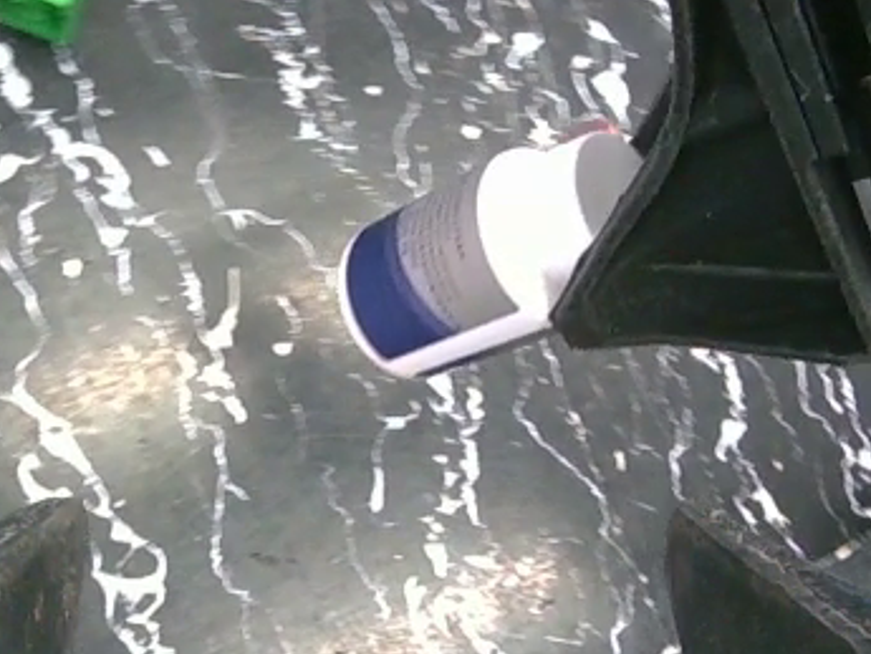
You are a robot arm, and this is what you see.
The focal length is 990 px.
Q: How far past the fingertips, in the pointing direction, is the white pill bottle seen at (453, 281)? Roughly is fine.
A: 11 cm
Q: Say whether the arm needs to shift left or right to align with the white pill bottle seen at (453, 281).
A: right
